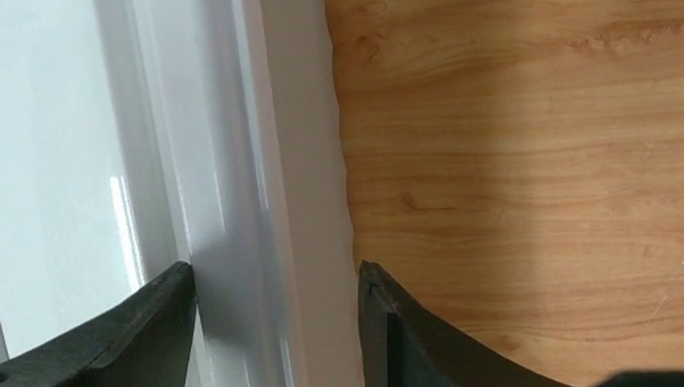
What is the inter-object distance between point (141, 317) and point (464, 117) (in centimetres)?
19.7

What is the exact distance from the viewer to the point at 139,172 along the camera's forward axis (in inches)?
5.53

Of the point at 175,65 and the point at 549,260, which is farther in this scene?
the point at 549,260

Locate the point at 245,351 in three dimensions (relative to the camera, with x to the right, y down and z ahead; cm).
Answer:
(-2.4, 4.0, 14.2)

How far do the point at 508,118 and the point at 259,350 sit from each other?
0.547ft

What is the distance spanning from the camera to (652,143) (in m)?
0.244

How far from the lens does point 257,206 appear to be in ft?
0.455

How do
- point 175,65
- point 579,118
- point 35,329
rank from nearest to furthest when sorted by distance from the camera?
point 175,65, point 35,329, point 579,118

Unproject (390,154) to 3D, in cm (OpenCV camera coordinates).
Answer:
(2.3, -1.9, 27.8)

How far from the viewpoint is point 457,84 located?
261 millimetres

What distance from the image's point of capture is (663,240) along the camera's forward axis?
0.251m

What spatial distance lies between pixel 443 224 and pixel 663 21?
12.2cm

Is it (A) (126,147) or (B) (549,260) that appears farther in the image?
(B) (549,260)

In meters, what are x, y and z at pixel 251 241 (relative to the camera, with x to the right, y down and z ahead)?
(-0.022, 0.012, 0.137)

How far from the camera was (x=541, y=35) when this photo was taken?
0.811ft

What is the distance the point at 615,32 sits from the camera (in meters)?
0.239

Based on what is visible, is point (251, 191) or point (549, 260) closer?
point (251, 191)

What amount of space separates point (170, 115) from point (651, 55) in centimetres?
19.7

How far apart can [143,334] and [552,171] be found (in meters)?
0.209

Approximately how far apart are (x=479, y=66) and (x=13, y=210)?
7.63 inches

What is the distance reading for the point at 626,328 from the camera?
0.864ft

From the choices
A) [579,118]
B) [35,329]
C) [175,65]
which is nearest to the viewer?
[175,65]

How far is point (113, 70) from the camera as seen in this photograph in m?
0.136
